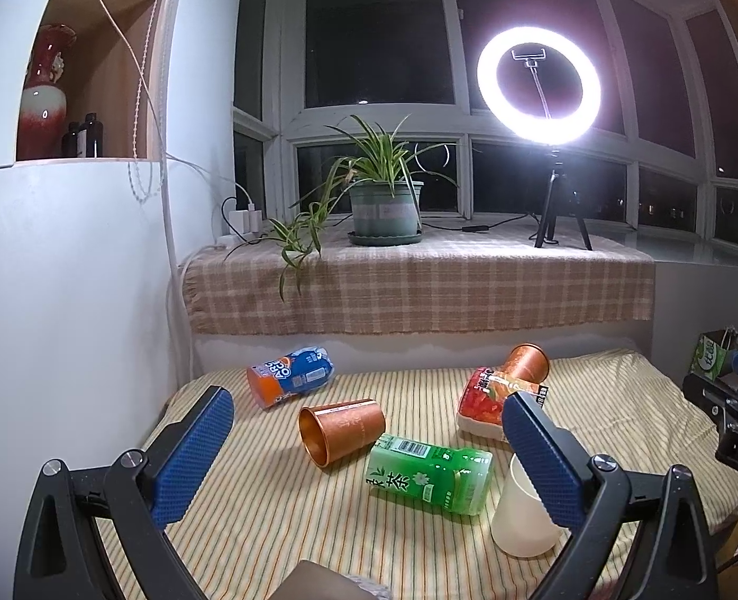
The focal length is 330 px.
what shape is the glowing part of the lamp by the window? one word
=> ring
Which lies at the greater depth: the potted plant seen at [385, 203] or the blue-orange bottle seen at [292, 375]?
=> The potted plant
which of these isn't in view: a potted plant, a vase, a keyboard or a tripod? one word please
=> keyboard
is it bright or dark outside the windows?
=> dark, looks like night
